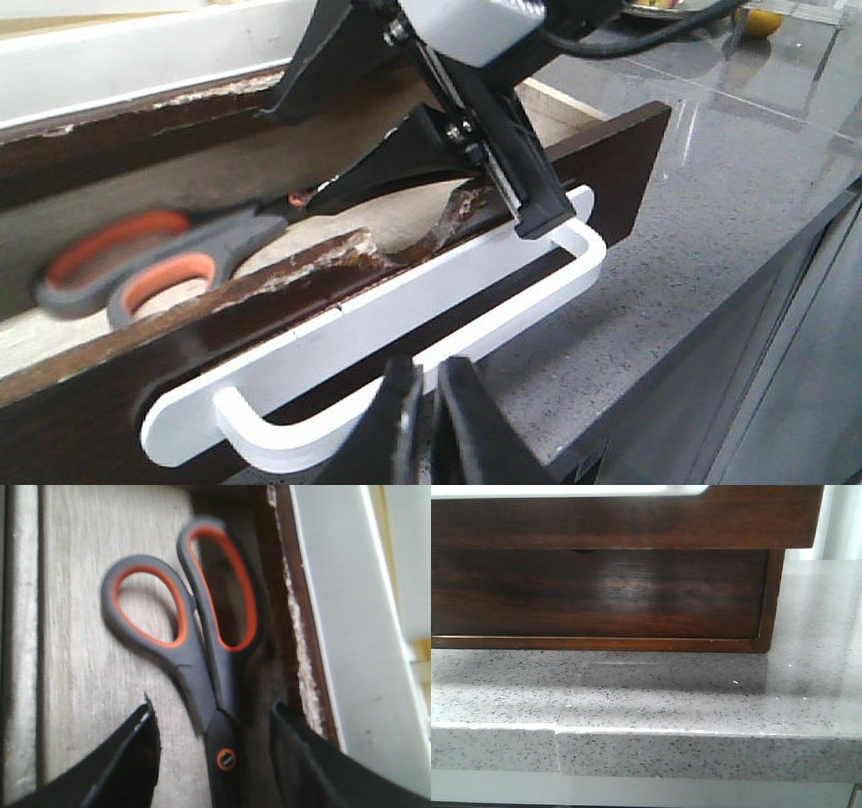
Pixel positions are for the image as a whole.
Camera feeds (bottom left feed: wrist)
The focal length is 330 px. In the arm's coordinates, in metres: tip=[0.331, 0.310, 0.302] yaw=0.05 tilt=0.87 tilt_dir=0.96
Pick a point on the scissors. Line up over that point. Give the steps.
Scissors: at (203, 639)
Going straight down, the gripper lands at: (222, 729)
Error right in the picture ≈ 0.015 m (measured in the arm's xy plane; from this camera angle, the point appears left of the landing spot)
Error up in the picture ≈ 0.043 m
Picture right, in the arm's axes = (cos(yaw), sin(yaw)) = (cos(0.05), sin(0.05)) = (0.999, 0.050)
Picture up, in the arm's axes = (-sin(yaw), cos(yaw)) = (-0.050, 0.999)
Move = error right × picture right + error up × picture up = 0.015 × (0.999, 0.050) + 0.043 × (-0.050, 0.999) = (0.013, 0.044) m
Target = tip + move = (0.331, 0.310) + (0.013, 0.044) = (0.344, 0.354) m
Length of the move = √(0.013² + 0.044²) = 0.046 m
Already lined up (within 0.02 m)? 0.046 ≥ 0.02, so no
